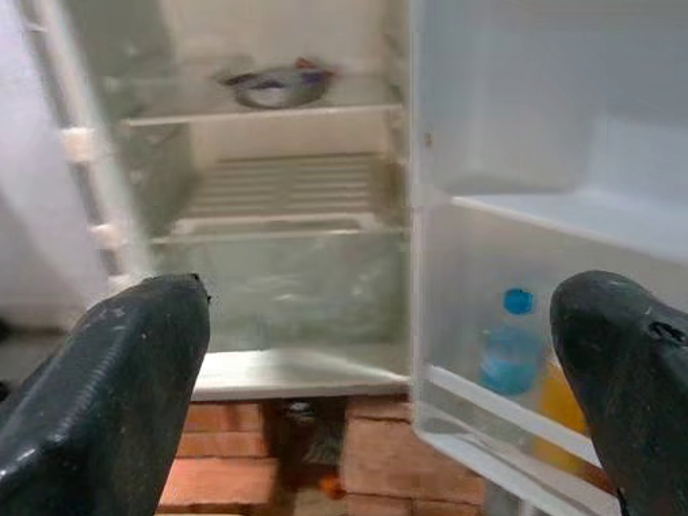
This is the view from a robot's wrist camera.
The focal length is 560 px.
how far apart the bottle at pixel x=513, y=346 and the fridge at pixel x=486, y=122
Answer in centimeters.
23.5 centimeters.

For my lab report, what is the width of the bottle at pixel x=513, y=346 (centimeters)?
5.9 centimeters.

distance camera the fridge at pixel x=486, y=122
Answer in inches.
21.2 inches.

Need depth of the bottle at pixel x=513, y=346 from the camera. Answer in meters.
0.593 meters.

